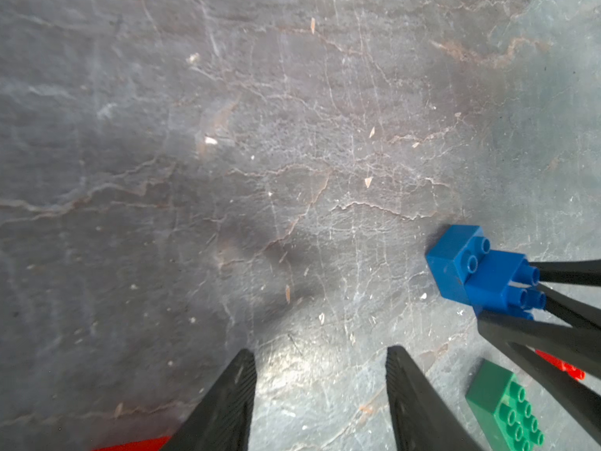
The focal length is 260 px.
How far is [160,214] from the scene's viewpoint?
9.4 cm

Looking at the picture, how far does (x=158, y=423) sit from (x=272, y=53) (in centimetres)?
13.8

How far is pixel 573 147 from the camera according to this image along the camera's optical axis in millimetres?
252

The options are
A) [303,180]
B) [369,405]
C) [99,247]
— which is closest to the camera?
[99,247]

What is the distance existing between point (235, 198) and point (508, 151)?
21.5cm

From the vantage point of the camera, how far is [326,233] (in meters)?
0.123

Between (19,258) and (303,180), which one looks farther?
(303,180)

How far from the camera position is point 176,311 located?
97 mm

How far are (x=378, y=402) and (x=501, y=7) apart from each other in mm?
275

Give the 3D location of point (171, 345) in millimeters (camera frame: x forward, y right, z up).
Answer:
(97, -45, -39)

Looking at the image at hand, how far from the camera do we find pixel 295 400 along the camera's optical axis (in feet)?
0.391

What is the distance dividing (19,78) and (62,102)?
0.010 metres

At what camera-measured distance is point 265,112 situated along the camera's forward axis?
0.109m

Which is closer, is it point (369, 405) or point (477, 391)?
point (369, 405)

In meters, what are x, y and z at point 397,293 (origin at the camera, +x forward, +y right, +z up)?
(0.145, 0.055, -0.036)

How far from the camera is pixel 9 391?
80 mm

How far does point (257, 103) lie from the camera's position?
10.7 cm
